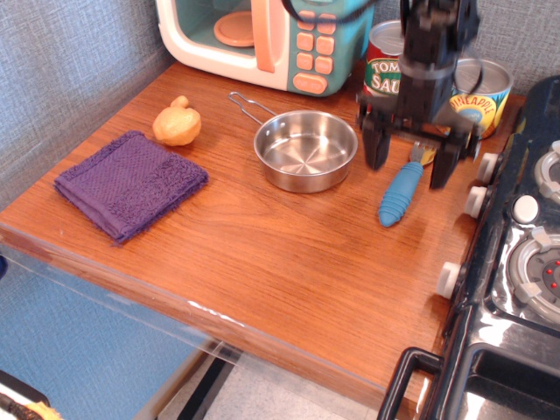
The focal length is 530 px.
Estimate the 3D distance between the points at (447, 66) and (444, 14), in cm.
3.5
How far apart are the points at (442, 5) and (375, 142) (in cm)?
11.7
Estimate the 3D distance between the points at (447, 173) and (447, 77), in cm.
7.4
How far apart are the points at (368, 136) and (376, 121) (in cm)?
1.4
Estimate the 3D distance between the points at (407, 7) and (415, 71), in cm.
4.4
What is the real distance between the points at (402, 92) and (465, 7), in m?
0.077
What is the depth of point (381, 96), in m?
0.432
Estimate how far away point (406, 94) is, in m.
0.400
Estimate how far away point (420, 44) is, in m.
0.368
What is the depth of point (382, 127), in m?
0.439
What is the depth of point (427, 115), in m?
0.401
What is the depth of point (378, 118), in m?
0.435
